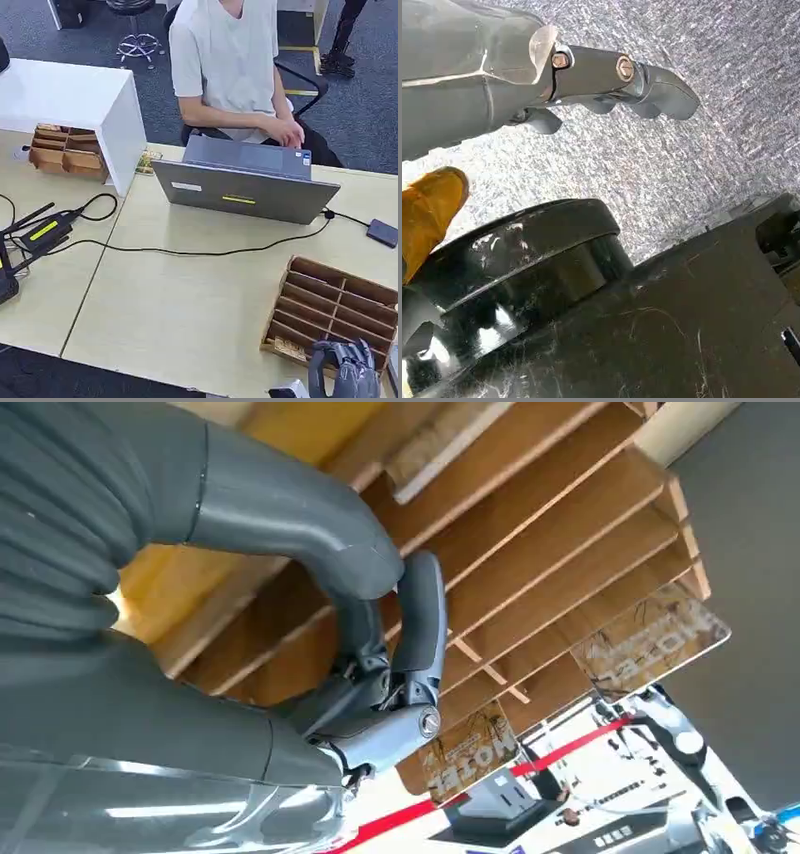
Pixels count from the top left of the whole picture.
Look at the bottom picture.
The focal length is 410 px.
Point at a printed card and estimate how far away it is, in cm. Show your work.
Position in the image: (462, 753)
Edge pixels: (425, 780), (509, 725)
Size in pixels = sqrt((509 - 425)^2 + (780 - 725)^2) = 100 px
Actual size ≈ 5.6 cm
Distance from the camera = focal length * actual size / size in pixels = 410 * 5.6 / 100 = 23.0 cm
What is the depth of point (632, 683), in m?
0.177
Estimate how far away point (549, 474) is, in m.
0.160
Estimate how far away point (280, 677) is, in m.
0.194
